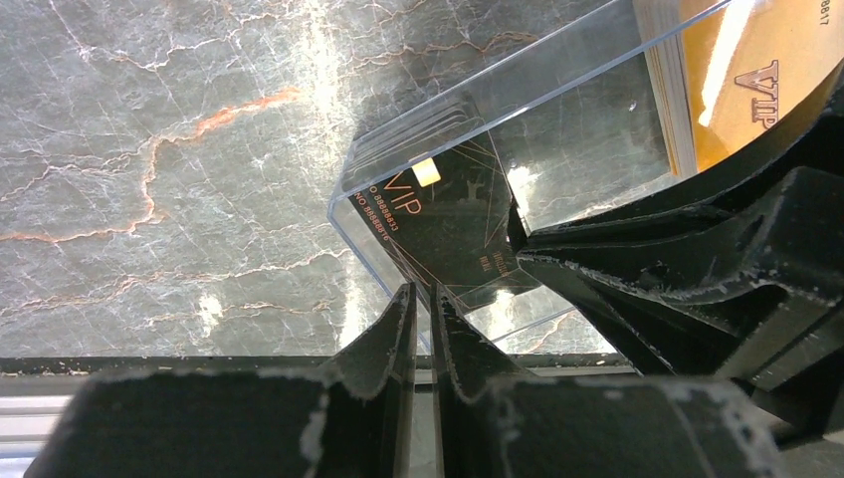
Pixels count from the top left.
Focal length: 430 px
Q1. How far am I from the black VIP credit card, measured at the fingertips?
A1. Estimated at 4.2 cm.

